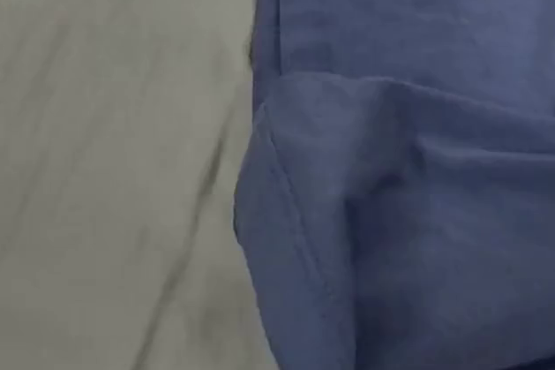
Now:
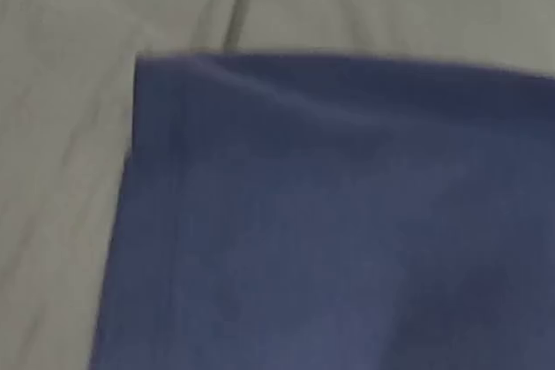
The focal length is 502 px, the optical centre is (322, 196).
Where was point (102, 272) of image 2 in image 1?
out of view
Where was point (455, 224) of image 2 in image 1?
out of view
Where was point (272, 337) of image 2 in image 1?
out of view
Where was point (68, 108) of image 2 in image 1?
out of view
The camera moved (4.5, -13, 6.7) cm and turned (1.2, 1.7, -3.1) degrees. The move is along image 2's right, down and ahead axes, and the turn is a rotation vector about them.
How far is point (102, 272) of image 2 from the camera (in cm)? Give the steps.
Same point in image 1: out of view, so can't triangulate
Depth ~ 15.8 cm
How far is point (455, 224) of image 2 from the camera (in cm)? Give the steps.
Same point in image 1: out of view, so can't triangulate
Depth ~ 17.6 cm
